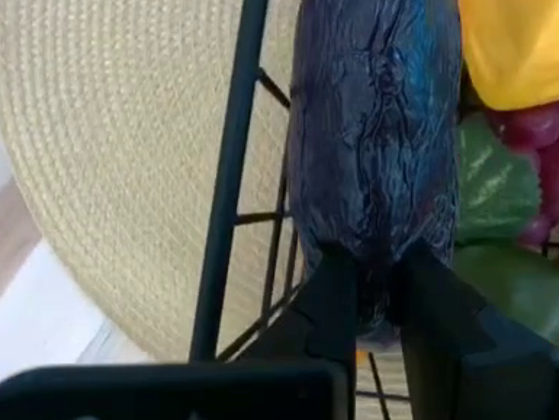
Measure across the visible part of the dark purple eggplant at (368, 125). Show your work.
Physical size ≈ 3.7 cm
Opposite edges: (289, 124), (455, 127)
Size in pixels = √((455 − 289)² + (127 − 124)²) = 166 px
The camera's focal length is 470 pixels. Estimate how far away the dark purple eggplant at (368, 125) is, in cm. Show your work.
Distance from the camera = focal length × physical size ÷ size in pixels = 470 × 3.7 ÷ 166 = 10.5 cm
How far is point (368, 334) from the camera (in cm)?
10.1
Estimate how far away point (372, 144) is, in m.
0.096
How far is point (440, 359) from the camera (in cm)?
7.2
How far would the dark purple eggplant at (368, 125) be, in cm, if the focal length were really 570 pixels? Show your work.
Distance from the camera = focal length × physical size ÷ size in pixels = 570 × 3.7 ÷ 166 = 12.7 cm
